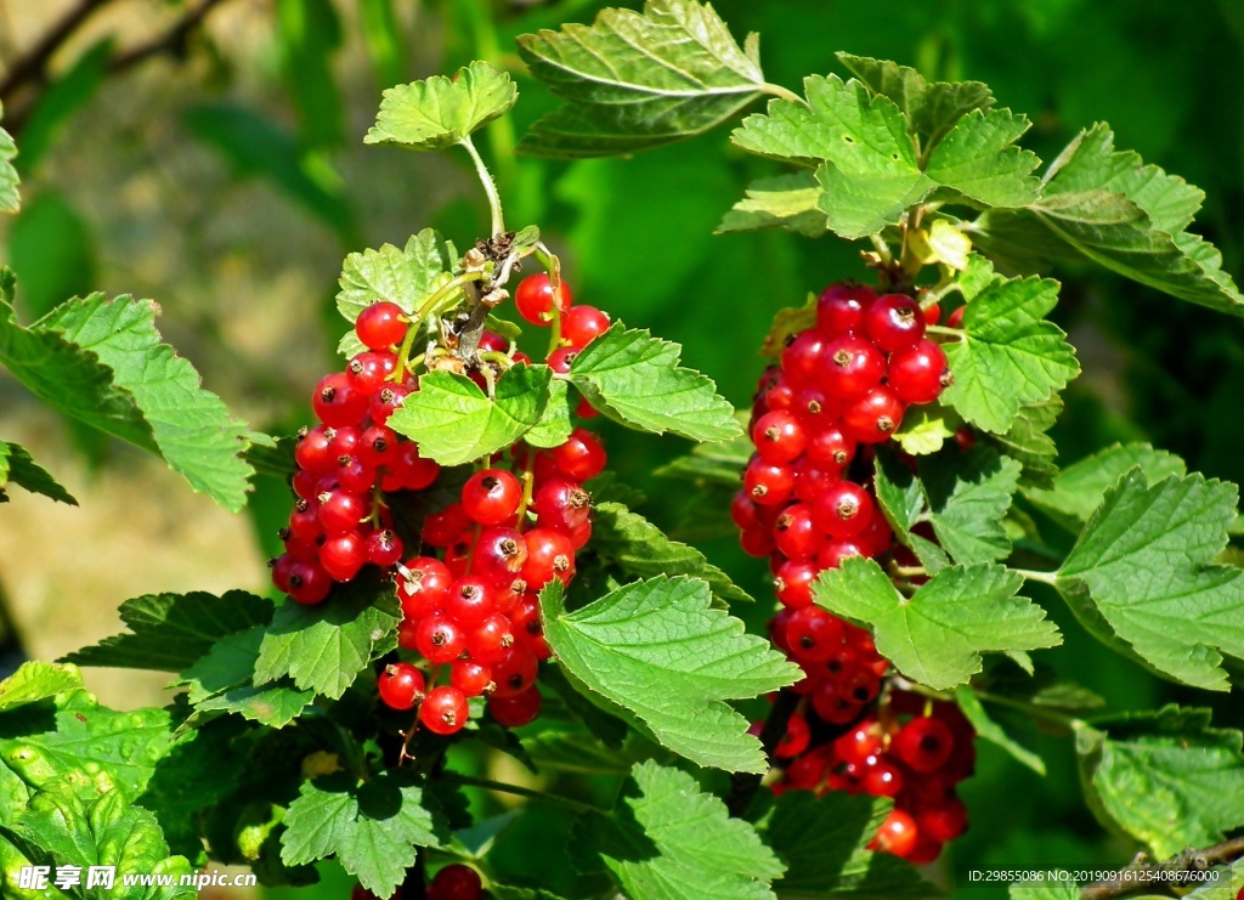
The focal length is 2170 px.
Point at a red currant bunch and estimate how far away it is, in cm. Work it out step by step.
Location: (835, 526)
Endpoints: (825, 293), (875, 844)
Span in pixels = sqrt((875 - 825)**2 + (844 - 293)**2) = 553 px
True span ~ 10.7 cm
Depth = focal length * true span / span in pixels = 2170 * 10.7 / 553 = 42.0 cm
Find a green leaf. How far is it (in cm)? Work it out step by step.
Location: (669, 664)
Endpoints: (542, 592), (764, 758)
Span in pixels = sqrt((764 - 542)**2 + (758 - 592)**2) = 277 px
True span ~ 4.9 cm
Depth = focal length * true span / span in pixels = 2170 * 4.9 / 277 = 38.4 cm
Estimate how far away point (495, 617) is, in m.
0.384
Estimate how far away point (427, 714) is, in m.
0.385
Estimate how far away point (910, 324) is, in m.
0.412
